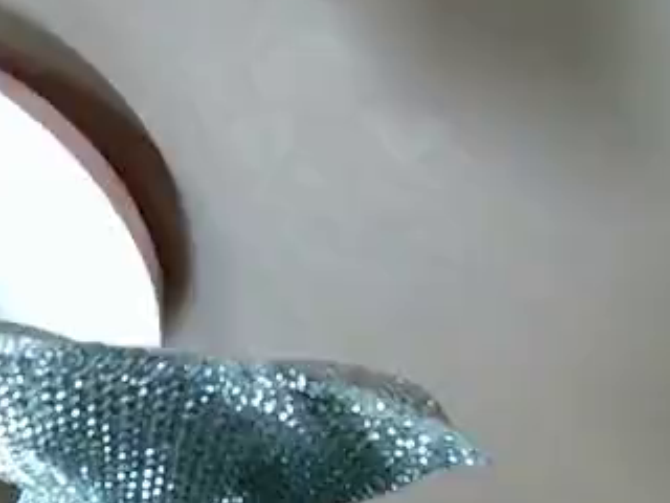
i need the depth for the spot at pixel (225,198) 26 cm
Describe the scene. A sparkly, silvery object with a textured surface lies along the bottom of the view, tapering to a point on the right. At the left edge is part of a round white object with a pinkish-brown rim. Both are seen against a plain, pale greyish surface.
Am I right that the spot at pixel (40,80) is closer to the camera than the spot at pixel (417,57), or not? no
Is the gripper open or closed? I can't tell, because no gripper fingers can be clearly made out in the photo.
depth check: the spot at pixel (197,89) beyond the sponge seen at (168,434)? yes
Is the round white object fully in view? No, it's cut off by the left edge of the photo.
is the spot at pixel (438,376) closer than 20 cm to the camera no
